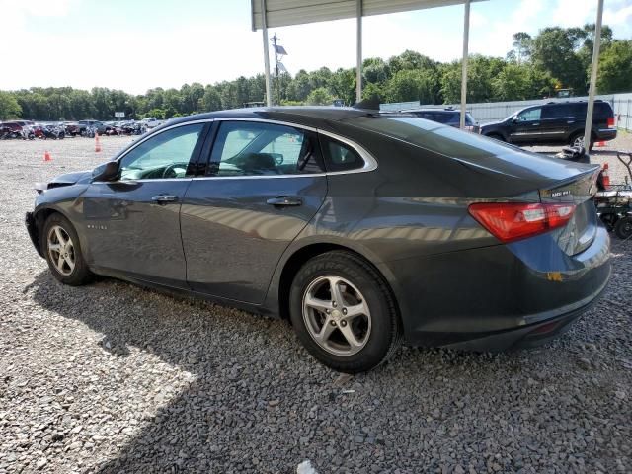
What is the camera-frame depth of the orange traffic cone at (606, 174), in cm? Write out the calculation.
Edges: (604, 162), (606, 189)
Real size parallel to the image plane ≈ 31.4 cm
Size in pixels = √((606 − 604)² + (189 − 162)²) = 27 px
Focal length ≈ 490 px
Depth = focal length × real size ÷ size in pixels = 490 × 31.4 ÷ 27 = 569.9 cm
